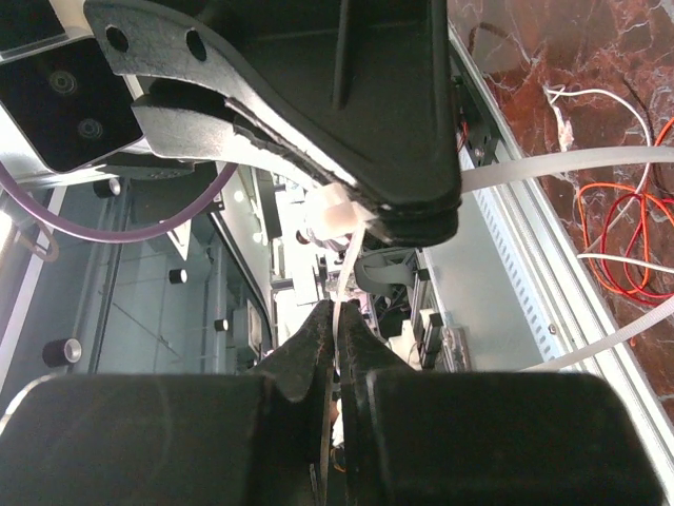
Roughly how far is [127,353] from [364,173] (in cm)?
395.0

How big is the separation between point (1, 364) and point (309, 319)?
2.66 m

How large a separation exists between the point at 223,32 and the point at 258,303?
16.349 feet

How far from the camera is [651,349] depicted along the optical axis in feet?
0.88

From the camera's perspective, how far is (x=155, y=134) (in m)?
0.14

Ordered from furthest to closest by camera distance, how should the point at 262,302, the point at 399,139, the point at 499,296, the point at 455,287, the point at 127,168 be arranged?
1. the point at 262,302
2. the point at 455,287
3. the point at 499,296
4. the point at 127,168
5. the point at 399,139

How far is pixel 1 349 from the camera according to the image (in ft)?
6.88

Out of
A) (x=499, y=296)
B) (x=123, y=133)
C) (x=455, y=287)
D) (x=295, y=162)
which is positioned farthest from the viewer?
(x=455, y=287)

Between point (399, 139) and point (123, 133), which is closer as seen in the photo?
point (399, 139)

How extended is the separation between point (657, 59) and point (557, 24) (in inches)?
4.29

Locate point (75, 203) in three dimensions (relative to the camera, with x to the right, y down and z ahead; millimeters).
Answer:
(-2062, -409, 3192)

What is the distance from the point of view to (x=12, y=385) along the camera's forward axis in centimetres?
229.9

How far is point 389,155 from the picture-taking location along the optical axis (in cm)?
7.1

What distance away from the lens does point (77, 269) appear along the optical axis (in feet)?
10.30

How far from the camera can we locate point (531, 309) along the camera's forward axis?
426 mm

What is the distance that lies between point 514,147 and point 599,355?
0.21 metres

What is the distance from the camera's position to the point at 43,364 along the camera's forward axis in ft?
8.36

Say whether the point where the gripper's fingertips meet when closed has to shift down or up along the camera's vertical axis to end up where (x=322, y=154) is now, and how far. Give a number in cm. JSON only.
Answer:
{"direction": "up", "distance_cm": 3.7}

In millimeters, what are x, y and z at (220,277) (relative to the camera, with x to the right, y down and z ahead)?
(-1342, 241, 4656)

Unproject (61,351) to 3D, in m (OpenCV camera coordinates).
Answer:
(-1.642, 0.562, 2.415)

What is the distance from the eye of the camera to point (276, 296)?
3.67 metres

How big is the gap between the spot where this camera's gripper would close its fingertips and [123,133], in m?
0.11

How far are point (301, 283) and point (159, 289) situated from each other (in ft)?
4.91

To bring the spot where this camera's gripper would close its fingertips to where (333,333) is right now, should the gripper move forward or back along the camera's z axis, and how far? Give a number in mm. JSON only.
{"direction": "back", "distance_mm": 40}

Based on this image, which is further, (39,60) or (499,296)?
(499,296)

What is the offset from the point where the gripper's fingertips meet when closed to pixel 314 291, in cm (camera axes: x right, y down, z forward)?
(-20.5, 27.3, 329.8)

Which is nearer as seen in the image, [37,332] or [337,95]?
[337,95]
